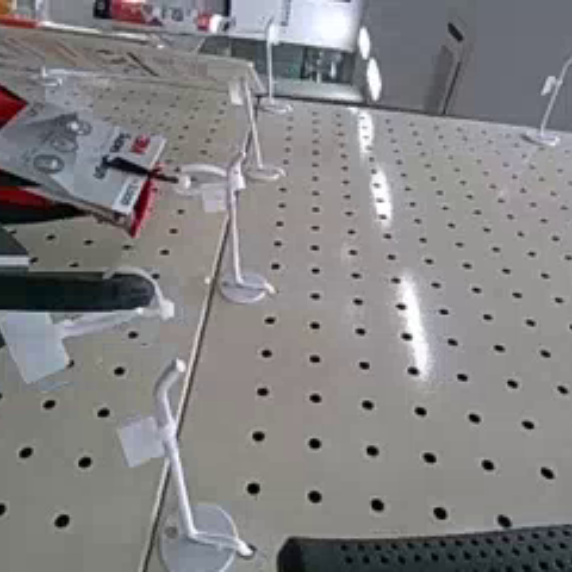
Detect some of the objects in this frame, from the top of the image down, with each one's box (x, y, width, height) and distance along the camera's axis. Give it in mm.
1. white pegboard hook: [33, 64, 31, 24]; 643 mm
2. white pegboard hook: [241, 79, 45, 102]; 494 mm
3. white pegboard hook: [219, 148, 57, 157]; 353 mm
4. white pegboard hook: [174, 164, 52, 48]; 311 mm
5. white pegboard hook: [155, 360, 100, 212]; 218 mm

